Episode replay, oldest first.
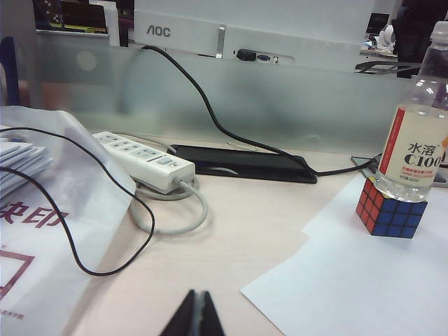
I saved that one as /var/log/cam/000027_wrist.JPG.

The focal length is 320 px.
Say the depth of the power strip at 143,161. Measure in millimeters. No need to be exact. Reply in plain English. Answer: About 442 mm.
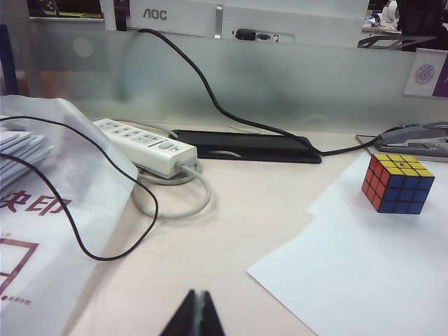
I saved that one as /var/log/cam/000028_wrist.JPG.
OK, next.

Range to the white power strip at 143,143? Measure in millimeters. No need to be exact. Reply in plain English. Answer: Looks like 445 mm.
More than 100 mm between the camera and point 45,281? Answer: Yes
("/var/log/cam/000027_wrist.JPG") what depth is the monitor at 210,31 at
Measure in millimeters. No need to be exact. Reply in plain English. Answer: 732 mm, roughly.
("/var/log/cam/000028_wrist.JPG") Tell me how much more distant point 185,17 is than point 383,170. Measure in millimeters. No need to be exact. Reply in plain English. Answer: The gap is 325 mm.
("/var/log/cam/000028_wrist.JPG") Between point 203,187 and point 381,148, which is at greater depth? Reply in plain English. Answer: Point 381,148.
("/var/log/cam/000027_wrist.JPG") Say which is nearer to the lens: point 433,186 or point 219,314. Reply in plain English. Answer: The nearer one is point 219,314.
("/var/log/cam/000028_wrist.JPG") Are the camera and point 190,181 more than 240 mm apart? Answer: Yes
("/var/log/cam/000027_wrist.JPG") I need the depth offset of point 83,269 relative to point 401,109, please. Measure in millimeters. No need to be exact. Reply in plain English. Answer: Estimated -93 mm.
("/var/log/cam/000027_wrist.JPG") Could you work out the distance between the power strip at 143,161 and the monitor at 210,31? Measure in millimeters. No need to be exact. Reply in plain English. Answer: It's about 427 mm.
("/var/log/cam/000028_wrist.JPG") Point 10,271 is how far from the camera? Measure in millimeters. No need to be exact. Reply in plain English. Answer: Approximately 254 mm.
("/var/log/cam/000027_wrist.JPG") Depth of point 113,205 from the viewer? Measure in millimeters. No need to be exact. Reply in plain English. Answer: Depth: 355 mm.
